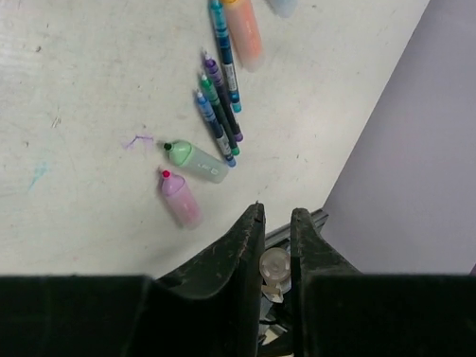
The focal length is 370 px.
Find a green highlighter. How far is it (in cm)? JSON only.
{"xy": [185, 155], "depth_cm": 31.6}
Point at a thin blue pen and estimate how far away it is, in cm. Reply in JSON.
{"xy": [219, 20], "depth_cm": 27.3}
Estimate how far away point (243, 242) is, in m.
0.10
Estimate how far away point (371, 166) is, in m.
0.85
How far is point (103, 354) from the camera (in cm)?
3.1
